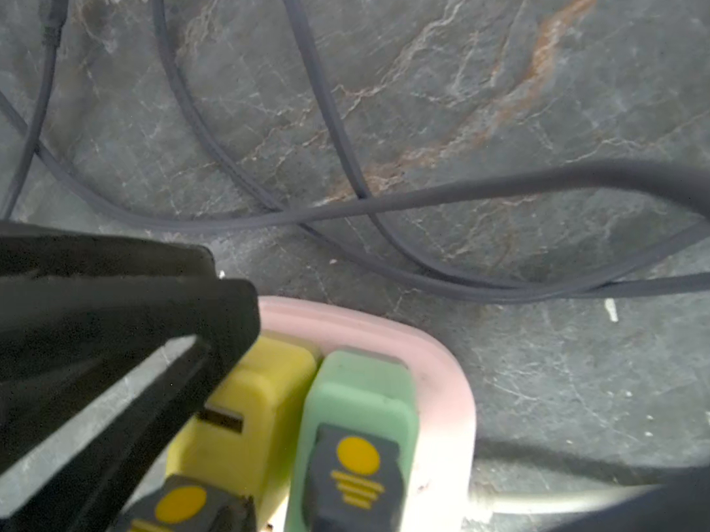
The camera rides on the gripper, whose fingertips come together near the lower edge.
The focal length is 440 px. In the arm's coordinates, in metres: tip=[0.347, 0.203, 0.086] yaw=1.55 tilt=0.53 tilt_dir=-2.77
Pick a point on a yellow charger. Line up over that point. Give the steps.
Yellow charger: pixel (235, 448)
Going straight down, the gripper lands at: (345, 411)
Offset right in the picture: about -0.015 m
Offset up in the picture: about 0.013 m, ignoring height (the point only appears below the landing spot because of the viewpoint)
Picture right, in the arm's axes = (cos(yaw), sin(yaw)) = (cos(1.55), sin(1.55)) = (0.021, 1.000)
Picture up, in the arm's axes = (-sin(yaw), cos(yaw)) = (-1.000, 0.021)
Move = offset right * picture right + offset up * picture up = -0.015 * (0.021, 1.000) + 0.013 * (-1.000, 0.021) = (-0.013, -0.015) m
Goal = tip + move = (0.347, 0.203) + (-0.013, -0.015) = (0.334, 0.188) m
Length of the move = sqrt((-0.013)^2 + (-0.015)^2) = 0.01985 m
Lined up before moving (within 0.02 m)? 0.01985 < 0.02, so yes
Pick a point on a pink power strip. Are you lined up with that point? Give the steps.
Pink power strip: pixel (335, 328)
Going straight down, the gripper lands at: (345, 411)
Offset right in the picture: about 0.000 m
Offset up in the picture: about 0.034 m
Picture right, in the arm's axes = (cos(yaw), sin(yaw)) = (cos(1.55), sin(1.55)) = (0.021, 1.000)
Picture up, in the arm's axes = (-sin(yaw), cos(yaw)) = (-1.000, 0.021)
Move = offset right * picture right + offset up * picture up = 0.000 * (0.021, 1.000) + 0.034 * (-1.000, 0.021) = (-0.034, 0.001) m
Goal = tip + move = (0.347, 0.203) + (-0.034, 0.001) = (0.313, 0.204) m
Length of the move = sqrt((-0.034)^2 + 0.001^2) = 0.034 m
Lined up (within 0.02 m)? 0.034 >= 0.02, so no
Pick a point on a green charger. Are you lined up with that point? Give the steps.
Green charger: pixel (361, 396)
Going straight down, the gripper lands at: (345, 411)
Offset right in the picture: about 0.012 m
Offset up in the picture: about 0.024 m
Picture right, in the arm's axes = (cos(yaw), sin(yaw)) = (cos(1.55), sin(1.55)) = (0.021, 1.000)
Picture up, in the arm's axes = (-sin(yaw), cos(yaw)) = (-1.000, 0.021)
Move = offset right * picture right + offset up * picture up = 0.012 * (0.021, 1.000) + 0.024 * (-1.000, 0.021) = (-0.024, 0.013) m
Goal = tip + move = (0.347, 0.203) + (-0.024, 0.013) = (0.323, 0.216) m
Length of the move = sqrt((-0.024)^2 + 0.013^2) = 0.027 m
Lined up (within 0.02 m)? 0.027 >= 0.02, so no
